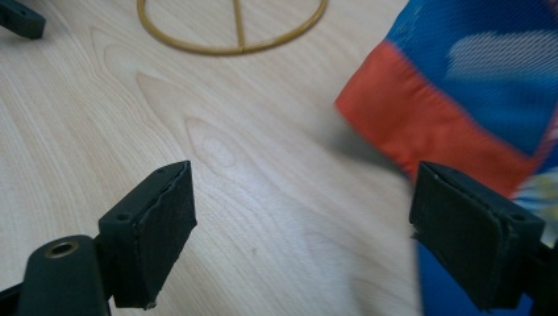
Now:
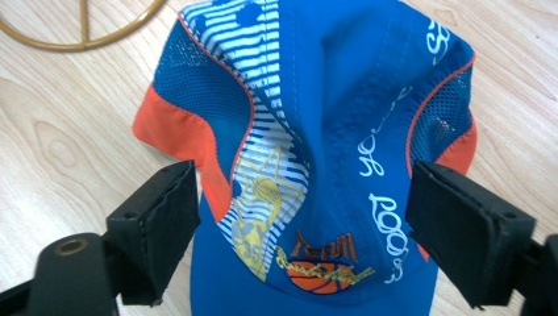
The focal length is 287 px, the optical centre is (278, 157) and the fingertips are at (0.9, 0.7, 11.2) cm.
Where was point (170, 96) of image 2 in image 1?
[418, 51]
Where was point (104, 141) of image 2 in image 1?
[270, 139]
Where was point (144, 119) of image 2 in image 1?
[362, 89]
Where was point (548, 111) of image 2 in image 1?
out of view
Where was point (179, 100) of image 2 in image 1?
[430, 57]
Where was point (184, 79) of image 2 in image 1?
[458, 19]
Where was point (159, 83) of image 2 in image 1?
[412, 30]
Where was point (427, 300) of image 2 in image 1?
out of view
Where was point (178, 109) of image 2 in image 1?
[415, 75]
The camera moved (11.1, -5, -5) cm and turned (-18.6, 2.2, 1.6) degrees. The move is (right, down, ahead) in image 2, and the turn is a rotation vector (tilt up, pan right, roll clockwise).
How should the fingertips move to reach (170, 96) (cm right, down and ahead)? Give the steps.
In image 1: (418, 51)
Lens distortion: small
Without the rotation = (418, 51) rotated by (18.6, -2.2, -1.6) degrees = (426, -75)
Parallax in x = 426 − 170 = 256 px
Pixels from centre = 426 − 278 = 148 px
Depth = (focal length × move right − pixels from centre × move ahead) ÷ parallax = (287 × 11.1 − 148 × (-5)) ÷ 256 = (3185.7 − (-740)) ÷ 256 = 3925.7 ÷ 256 = 15.3 cm
Right of the camera = (x − centre x) × depth ÷ focal length = (170 − 278) × 15.3 ÷ 287 = -5.8 cm
Down from the camera = (y − centre y) × depth ÷ focal length = (96 − 157) × 15.3 ÷ 287 = -3.3 cm
Offset = (right, down, depth) − fingertips = (-5.8, -3.3, 15.3) − (0.9, 0.7, 11.2) = (-6.7, -4.0, 4.1) cm
Between the fingers? no
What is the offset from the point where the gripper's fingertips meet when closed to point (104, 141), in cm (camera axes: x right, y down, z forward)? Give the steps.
In image 1: (270, 139)
Lens distortion: small
Without the rotation = (270, 139) rotated by (18.6, -2.2, -1.6) degrees = (256, 40)
Parallax in x = 256 − 104 = 152 px
Pixels from centre = 256 − 278 = -22 px
Depth = (focal length × move right − pixels from centre × move ahead) ÷ parallax = (287 × 11.1 − (-22) × (-5)) ÷ 152 = (3185.7 − 110) ÷ 152 = 3075.7 ÷ 152 = 20.2 cm
Right of the camera = (x − centre x) × depth ÷ focal length = (104 − 278) × 20.2 ÷ 287 = -12.2 cm
Down from the camera = (y − centre y) × depth ÷ focal length = (141 − 157) × 20.2 ÷ 287 = -1.1 cm
Offset = (right, down, depth) − fingertips = (-12.2, -1.1, 20.2) − (0.9, 0.7, 11.2) = (-13.1, -1.8, 9.0) cm
Between the fingers? no
